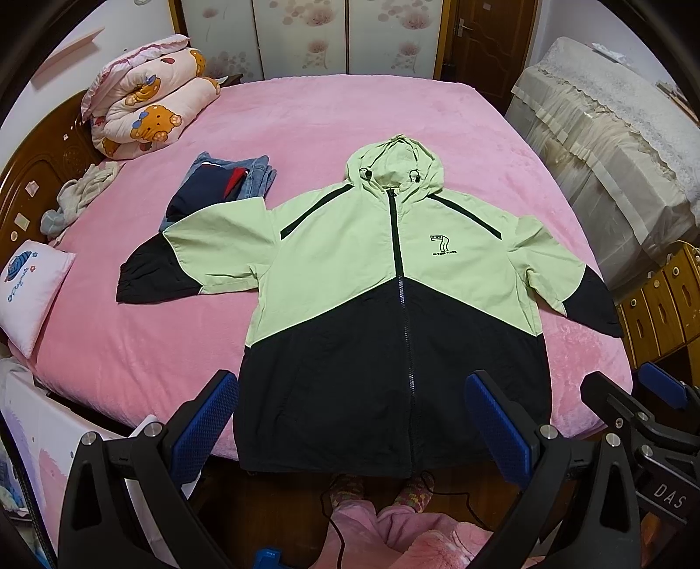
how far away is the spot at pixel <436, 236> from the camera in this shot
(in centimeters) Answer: about 54.1 cm
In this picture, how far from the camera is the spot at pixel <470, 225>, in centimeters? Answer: about 55.4 cm
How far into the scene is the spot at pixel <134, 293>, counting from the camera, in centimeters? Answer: about 48.2 cm
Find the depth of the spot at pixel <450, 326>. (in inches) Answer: about 17.5 in
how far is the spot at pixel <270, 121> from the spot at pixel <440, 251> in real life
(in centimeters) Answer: about 82.5 cm
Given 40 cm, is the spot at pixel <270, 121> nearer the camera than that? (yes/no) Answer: no
